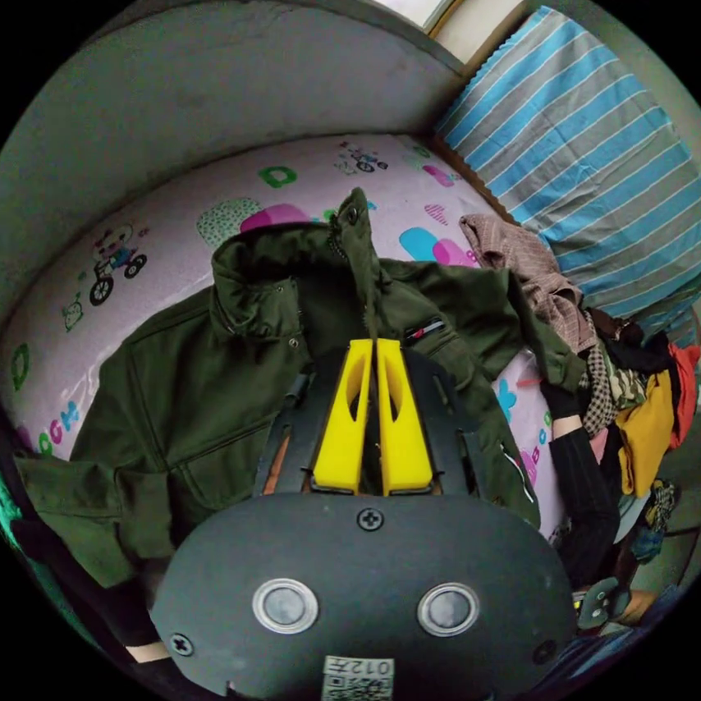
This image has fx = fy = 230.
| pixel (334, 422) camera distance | 79 millimeters. |
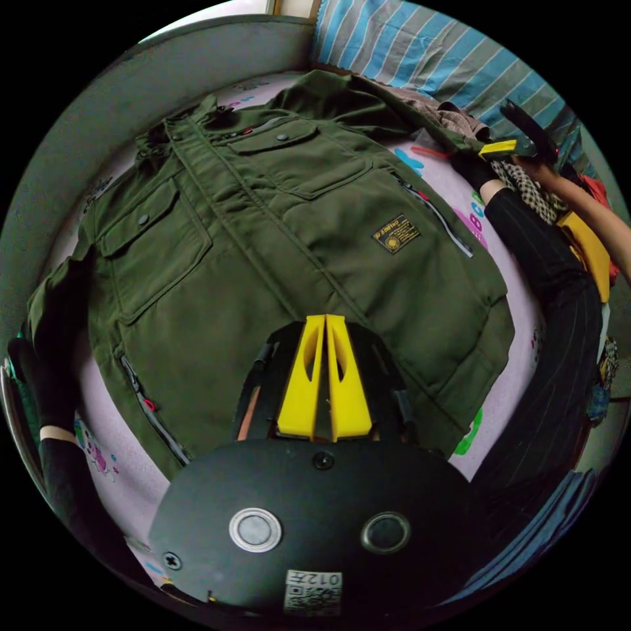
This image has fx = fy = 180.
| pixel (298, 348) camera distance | 94 millimeters. |
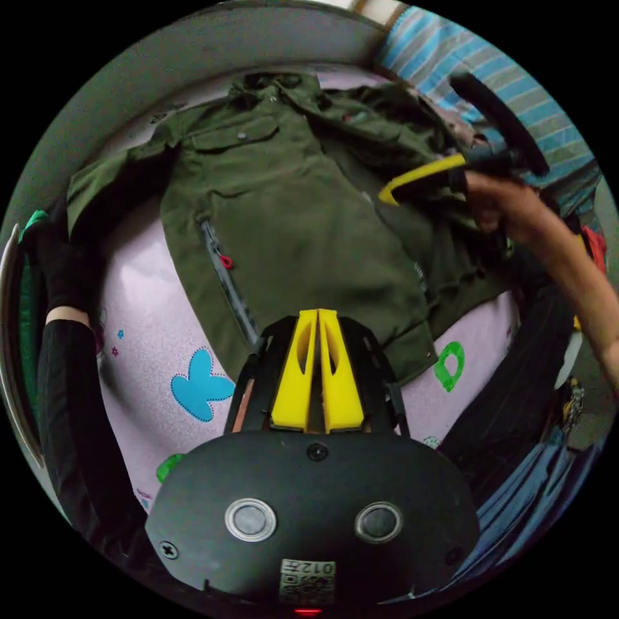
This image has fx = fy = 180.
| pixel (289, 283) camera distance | 196 millimeters. |
